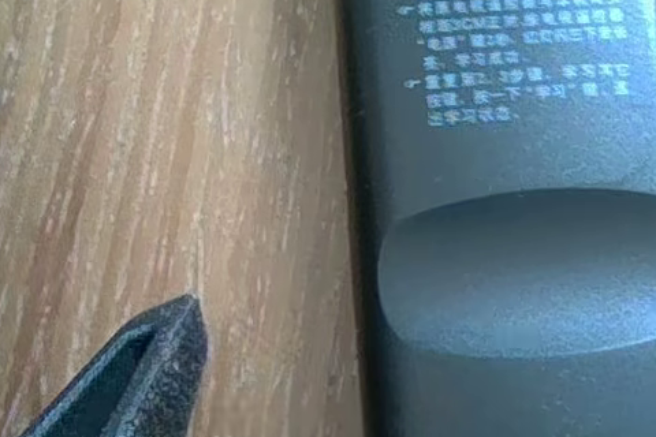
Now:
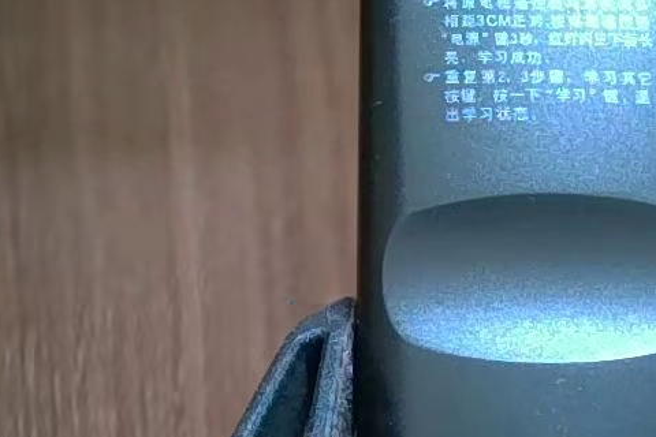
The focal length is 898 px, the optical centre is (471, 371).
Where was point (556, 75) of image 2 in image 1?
moved
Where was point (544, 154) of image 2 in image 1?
moved
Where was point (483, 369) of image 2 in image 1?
moved
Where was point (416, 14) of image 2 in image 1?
moved
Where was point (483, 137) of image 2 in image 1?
moved
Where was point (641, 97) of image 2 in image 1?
moved
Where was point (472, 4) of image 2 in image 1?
moved
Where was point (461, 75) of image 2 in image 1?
moved
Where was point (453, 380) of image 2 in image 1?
moved
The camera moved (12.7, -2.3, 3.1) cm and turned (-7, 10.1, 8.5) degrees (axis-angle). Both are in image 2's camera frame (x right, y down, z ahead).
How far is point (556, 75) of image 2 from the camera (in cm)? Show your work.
In image 1: it moved, so can't triangulate
Estimated depth ≈ 9.3 cm
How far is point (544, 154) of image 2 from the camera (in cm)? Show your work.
In image 1: it moved, so can't triangulate
Estimated depth ≈ 9.2 cm
